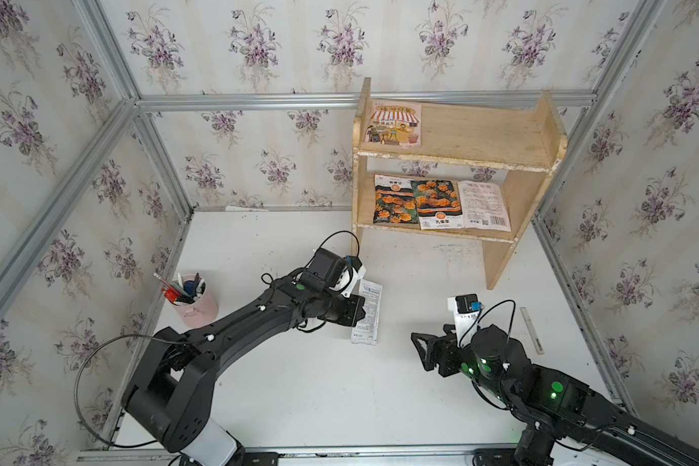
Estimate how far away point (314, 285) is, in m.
0.678
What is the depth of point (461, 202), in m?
0.942
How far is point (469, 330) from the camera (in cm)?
62.1
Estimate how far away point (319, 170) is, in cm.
115.7
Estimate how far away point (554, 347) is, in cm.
91.2
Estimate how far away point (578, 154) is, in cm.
107.9
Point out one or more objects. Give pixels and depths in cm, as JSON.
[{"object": "dark marigold seed bag", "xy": [395, 201], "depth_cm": 94.2}, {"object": "white printed seed bag", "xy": [482, 205], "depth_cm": 93.2}, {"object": "orange marigold seed bag", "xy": [439, 206], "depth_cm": 94.0}]
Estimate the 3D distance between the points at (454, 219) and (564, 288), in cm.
43.1
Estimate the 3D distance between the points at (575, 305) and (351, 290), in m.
0.677
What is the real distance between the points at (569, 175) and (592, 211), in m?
0.154
